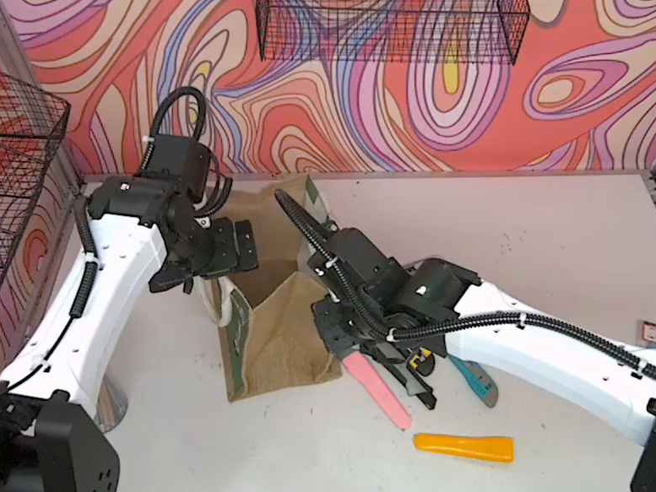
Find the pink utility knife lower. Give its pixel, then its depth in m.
(361, 367), 0.959 m
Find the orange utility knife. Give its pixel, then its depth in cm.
(474, 448), 87.4 cm
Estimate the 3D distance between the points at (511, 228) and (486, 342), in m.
0.65
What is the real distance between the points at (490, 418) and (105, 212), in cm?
63.4
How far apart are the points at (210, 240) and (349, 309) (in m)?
0.20
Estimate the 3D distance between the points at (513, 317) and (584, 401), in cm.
8.6
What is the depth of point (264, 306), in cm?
77.8
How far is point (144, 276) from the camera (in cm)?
55.4
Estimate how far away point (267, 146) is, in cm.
121.2
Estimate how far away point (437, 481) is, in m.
0.87
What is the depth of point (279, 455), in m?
0.89
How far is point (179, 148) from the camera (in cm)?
65.8
